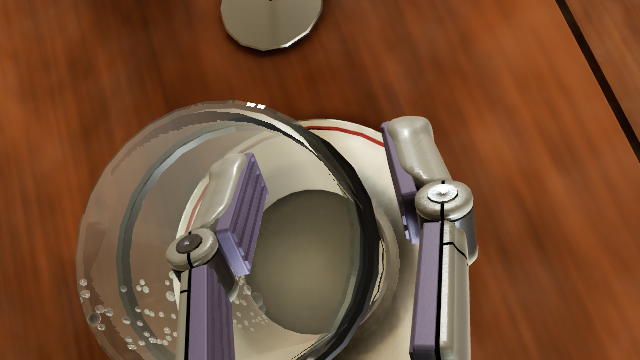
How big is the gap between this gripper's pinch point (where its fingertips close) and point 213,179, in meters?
0.03

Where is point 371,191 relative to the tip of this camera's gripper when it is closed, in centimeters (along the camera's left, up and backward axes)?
(-3.4, -0.5, -19.2)

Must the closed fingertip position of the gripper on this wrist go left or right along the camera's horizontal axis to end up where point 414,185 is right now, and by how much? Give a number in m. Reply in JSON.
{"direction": "right", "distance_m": 0.021}

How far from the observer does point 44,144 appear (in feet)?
1.27

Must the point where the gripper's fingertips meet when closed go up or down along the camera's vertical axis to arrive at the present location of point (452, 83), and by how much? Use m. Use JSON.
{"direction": "up", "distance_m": 0.069}

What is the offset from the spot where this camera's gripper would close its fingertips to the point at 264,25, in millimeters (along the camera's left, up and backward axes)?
(42, 119, -236)

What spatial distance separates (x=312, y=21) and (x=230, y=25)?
0.06 metres

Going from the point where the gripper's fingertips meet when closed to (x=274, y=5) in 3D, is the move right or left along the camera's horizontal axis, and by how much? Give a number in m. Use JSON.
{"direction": "left", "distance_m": 0.035}

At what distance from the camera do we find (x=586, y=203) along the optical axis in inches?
11.91

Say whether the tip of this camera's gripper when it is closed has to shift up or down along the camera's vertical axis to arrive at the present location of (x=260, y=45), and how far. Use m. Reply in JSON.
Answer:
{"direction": "up", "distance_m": 0.103}

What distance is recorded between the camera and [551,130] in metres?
0.32

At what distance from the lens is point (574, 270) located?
29.7cm

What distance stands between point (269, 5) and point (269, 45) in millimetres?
33

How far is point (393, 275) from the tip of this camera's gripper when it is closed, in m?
0.20

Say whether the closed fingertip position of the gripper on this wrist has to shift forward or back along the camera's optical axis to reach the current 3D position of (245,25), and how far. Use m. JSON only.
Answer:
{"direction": "forward", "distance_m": 0.239}

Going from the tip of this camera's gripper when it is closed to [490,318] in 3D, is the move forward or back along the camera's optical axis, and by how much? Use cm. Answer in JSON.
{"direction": "forward", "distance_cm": 17.1}

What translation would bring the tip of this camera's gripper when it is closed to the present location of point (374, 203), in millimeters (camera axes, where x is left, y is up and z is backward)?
(-36, -14, -193)

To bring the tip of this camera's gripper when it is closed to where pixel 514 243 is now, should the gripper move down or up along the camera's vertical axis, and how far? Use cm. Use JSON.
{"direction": "down", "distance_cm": 3.8}

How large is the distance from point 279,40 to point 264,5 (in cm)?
3.3

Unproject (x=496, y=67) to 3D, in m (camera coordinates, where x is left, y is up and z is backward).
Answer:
(-0.121, 0.077, -0.330)
